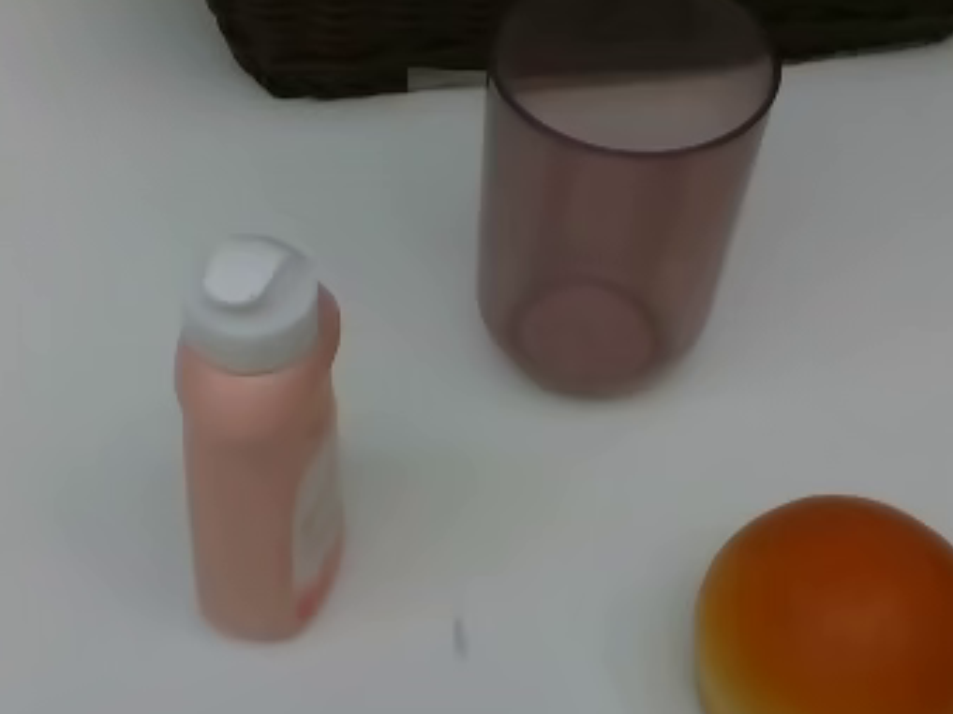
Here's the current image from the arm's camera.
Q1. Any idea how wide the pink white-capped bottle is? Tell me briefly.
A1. Close to 3 cm.

